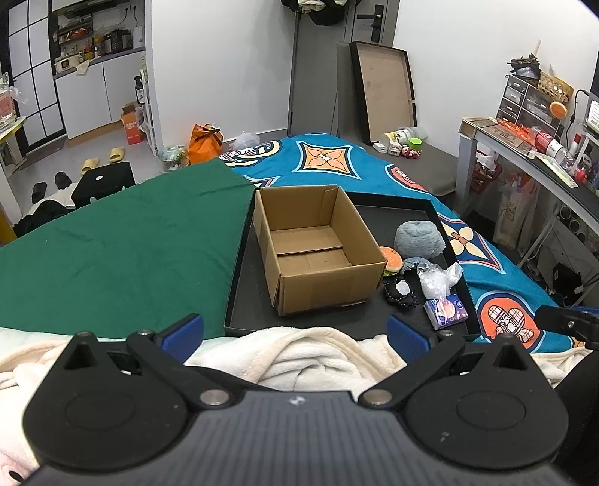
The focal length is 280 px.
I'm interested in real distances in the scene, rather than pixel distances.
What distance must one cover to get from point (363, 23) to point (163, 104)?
1.170 metres

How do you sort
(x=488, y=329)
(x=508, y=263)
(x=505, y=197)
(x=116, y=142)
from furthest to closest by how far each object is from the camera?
(x=116, y=142), (x=505, y=197), (x=508, y=263), (x=488, y=329)

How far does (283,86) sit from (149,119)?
919 mm

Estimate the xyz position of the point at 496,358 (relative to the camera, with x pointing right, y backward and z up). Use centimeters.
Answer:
(6.6, -6.8, -3.6)

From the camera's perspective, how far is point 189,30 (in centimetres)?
108.3

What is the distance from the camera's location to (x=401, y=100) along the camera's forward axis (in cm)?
103.0

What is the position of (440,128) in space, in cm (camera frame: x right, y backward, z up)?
(62.6, -101.3, 52.2)

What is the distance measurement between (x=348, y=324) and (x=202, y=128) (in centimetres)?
143.4

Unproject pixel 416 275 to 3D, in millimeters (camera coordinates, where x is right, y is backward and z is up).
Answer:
(222, -479, -49)

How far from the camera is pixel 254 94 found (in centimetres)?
159.8

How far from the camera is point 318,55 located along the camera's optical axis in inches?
54.52

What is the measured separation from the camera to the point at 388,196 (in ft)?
1.967

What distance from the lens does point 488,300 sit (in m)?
0.453

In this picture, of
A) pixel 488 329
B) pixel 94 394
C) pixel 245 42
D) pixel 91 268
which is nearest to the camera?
pixel 94 394

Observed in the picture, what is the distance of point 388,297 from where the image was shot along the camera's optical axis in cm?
43.6

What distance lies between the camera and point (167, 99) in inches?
51.07

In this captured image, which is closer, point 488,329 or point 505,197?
point 488,329

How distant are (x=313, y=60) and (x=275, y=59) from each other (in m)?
0.257

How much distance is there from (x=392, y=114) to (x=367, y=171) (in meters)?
0.475

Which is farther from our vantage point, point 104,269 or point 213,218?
point 213,218

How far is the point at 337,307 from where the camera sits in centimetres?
42.2

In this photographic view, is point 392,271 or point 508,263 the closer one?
point 392,271

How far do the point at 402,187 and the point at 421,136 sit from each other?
54.0 centimetres
